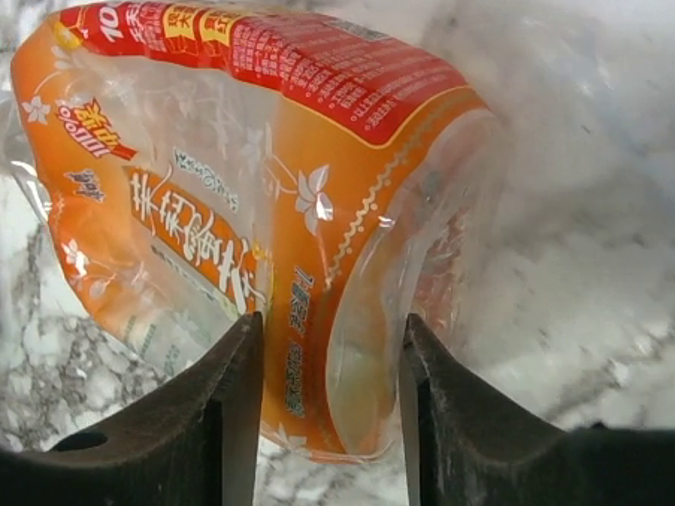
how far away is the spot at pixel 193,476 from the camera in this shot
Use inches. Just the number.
3.0
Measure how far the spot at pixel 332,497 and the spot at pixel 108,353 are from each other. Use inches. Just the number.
5.5
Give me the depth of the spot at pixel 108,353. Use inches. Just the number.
12.1
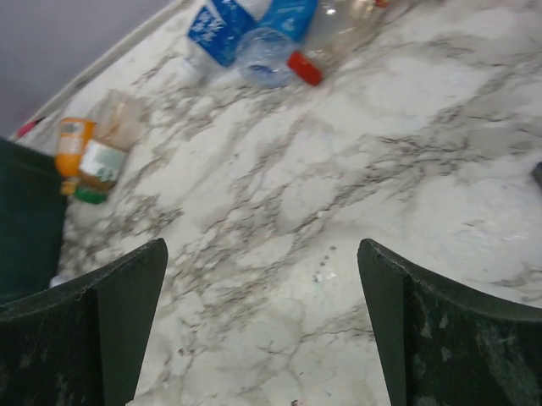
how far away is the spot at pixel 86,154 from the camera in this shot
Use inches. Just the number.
18.7
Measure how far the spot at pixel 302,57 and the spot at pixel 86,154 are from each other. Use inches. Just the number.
13.3
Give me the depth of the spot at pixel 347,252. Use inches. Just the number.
12.6
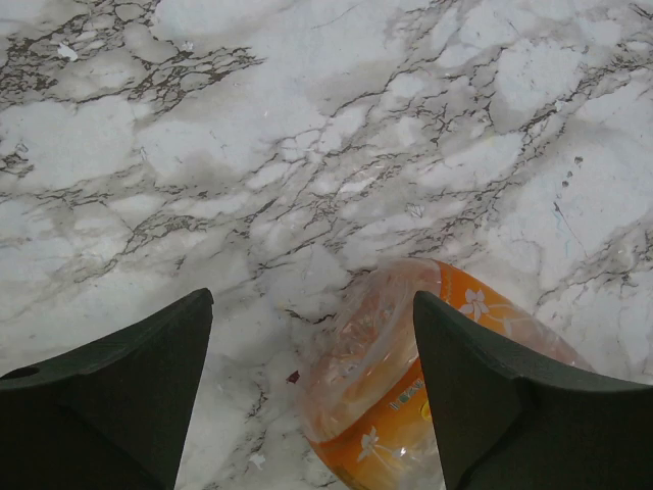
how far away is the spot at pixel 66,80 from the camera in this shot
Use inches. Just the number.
7.4
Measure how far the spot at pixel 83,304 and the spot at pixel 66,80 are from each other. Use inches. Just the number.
4.2
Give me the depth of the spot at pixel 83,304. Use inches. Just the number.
7.5
